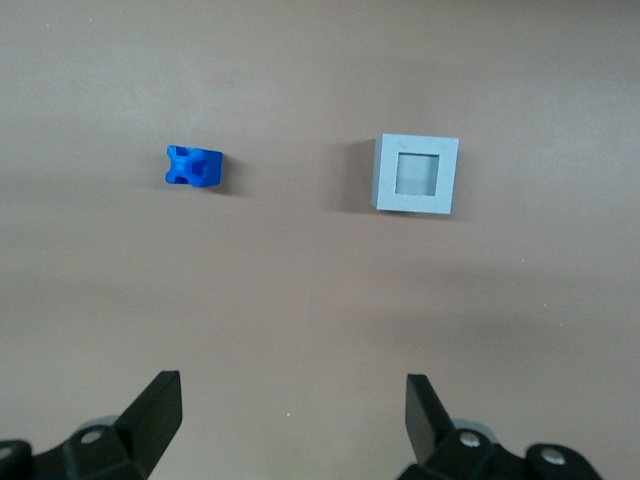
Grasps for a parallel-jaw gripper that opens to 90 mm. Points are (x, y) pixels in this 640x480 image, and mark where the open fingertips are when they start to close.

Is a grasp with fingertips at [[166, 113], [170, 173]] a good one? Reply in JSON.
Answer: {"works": false, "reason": "finger_hits_object"}

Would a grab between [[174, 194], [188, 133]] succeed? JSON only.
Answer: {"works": true}

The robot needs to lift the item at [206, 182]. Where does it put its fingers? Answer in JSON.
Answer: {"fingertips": [[191, 195], [194, 137]]}

